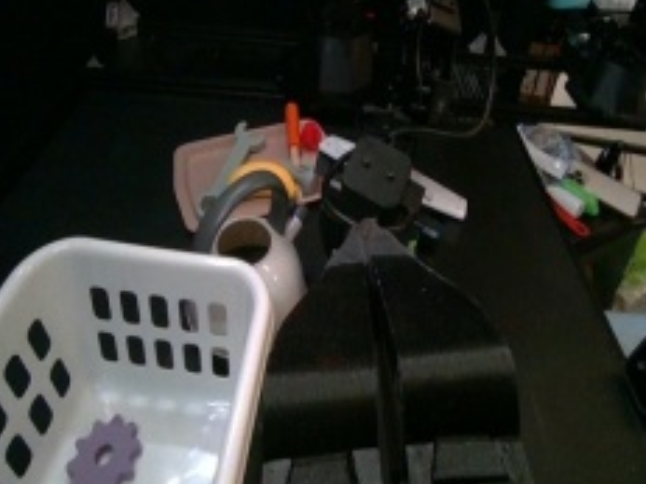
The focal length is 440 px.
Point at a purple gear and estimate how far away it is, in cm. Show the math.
Location: (90, 474)
Endpoints: (83, 440), (123, 480)
Apparent size = sqrt((123 - 83)^2 + (480 - 440)^2) = 57 px
Real size: about 4.2 cm
Distance = focal length * real size / apparent size = 440 * 4.2 / 57 = 32.4 cm
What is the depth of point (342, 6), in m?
0.540
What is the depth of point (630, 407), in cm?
42.3
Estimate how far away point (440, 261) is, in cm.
53.1
